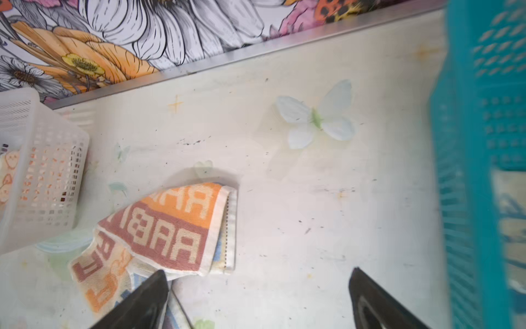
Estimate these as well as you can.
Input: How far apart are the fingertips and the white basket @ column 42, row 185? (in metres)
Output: approximately 0.414 m
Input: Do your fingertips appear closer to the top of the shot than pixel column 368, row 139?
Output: no
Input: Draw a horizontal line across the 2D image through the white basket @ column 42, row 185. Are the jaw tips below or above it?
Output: below
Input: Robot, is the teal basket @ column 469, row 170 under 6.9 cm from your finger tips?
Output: no
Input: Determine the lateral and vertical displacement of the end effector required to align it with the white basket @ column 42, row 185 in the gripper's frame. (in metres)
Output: left 0.352 m; down 0.064 m
